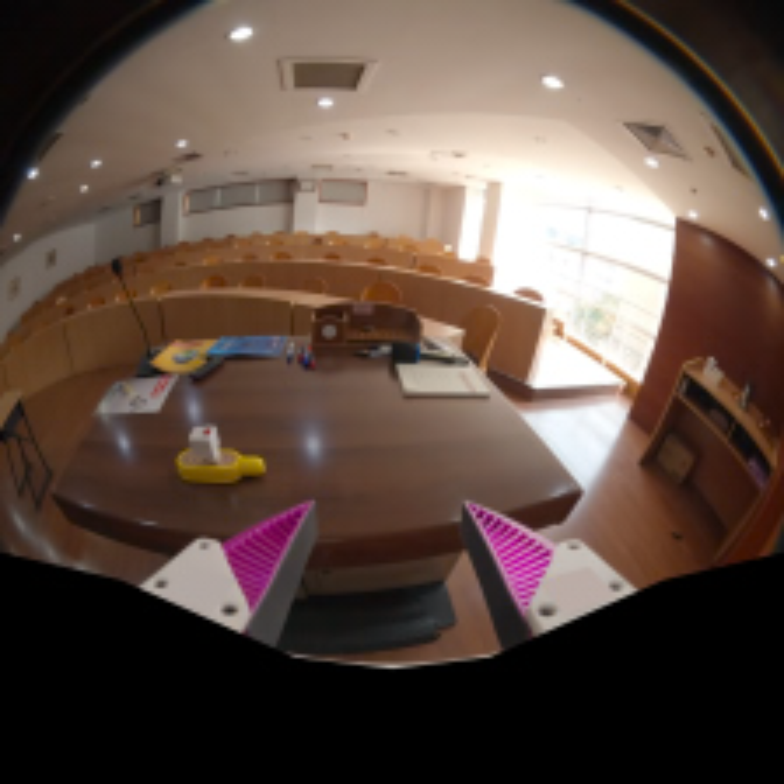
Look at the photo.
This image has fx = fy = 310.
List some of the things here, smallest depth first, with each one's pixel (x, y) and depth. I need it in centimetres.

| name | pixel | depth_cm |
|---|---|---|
| yellow bottle | [232, 467] | 48.2 |
| black microphone | [145, 369] | 77.1 |
| yellow paper | [162, 358] | 83.9 |
| beige notebook | [414, 379] | 90.1 |
| blue booklet | [229, 344] | 102.0 |
| wooden desk organizer | [351, 323] | 114.7 |
| wooden chair | [481, 327] | 247.5 |
| wooden chair | [383, 292] | 301.5 |
| wooden chair | [313, 285] | 302.0 |
| wooden chair | [159, 288] | 320.8 |

